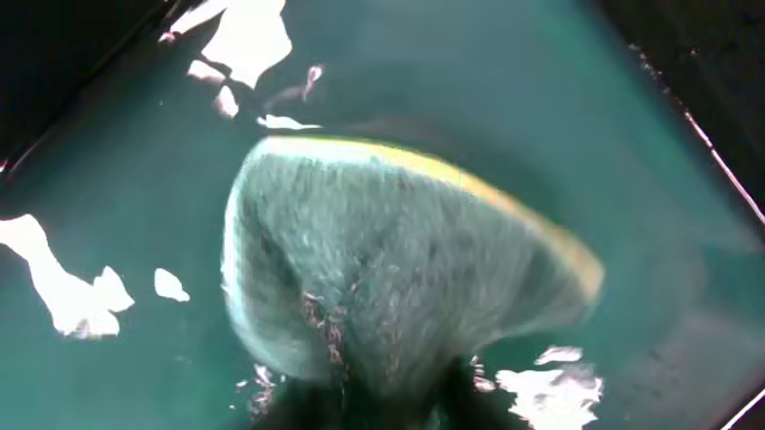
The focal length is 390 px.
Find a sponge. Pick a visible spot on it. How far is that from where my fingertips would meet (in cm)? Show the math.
Where the fingertips would meet: at (379, 353), depth ≈ 9.5 cm
Sponge: at (383, 263), depth ≈ 8.3 cm
Forward = object depth − fingertip depth = 8.3 − 9.5 = -1.2 cm
Right of the fingertips ≈ 0.1 cm
Down from the fingertips ≈ -2.4 cm
Distance = √(forward² + right² + down²) = √((-1.2)² + 0.1² + (-2.4)²) = 2.7 cm
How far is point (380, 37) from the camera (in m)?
0.087
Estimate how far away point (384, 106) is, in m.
0.089
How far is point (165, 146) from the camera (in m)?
0.085
